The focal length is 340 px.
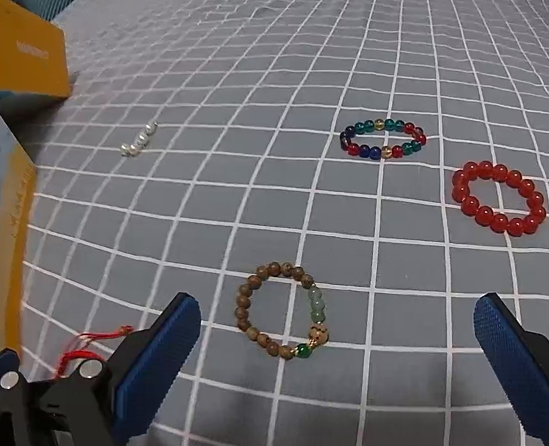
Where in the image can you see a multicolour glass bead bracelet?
(382, 140)

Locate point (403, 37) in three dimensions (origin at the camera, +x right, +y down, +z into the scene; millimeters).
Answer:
(174, -266, 409)

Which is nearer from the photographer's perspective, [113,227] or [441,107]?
[113,227]

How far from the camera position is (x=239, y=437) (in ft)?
0.555

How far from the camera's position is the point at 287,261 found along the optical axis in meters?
0.227

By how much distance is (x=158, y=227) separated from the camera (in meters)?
0.261

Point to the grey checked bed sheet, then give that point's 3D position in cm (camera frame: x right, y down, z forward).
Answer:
[386, 26], at (16.0, -30.2, 43.7)

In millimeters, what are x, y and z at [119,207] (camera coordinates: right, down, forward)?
(-139, -12, 281)

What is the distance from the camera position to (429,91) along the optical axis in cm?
31.8

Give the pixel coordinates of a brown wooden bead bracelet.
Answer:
(282, 319)

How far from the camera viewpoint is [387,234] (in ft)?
0.742

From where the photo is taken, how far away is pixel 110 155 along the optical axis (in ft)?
1.080

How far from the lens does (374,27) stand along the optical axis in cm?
43.5

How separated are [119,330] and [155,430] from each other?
0.074m

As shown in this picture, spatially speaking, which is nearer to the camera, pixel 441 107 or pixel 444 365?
pixel 444 365

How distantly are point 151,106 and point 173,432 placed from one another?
1.108 ft

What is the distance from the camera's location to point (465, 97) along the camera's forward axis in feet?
0.998

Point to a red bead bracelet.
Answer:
(498, 197)

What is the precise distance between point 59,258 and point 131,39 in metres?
0.472

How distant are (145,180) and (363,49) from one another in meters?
0.313

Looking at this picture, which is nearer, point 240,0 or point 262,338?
point 262,338
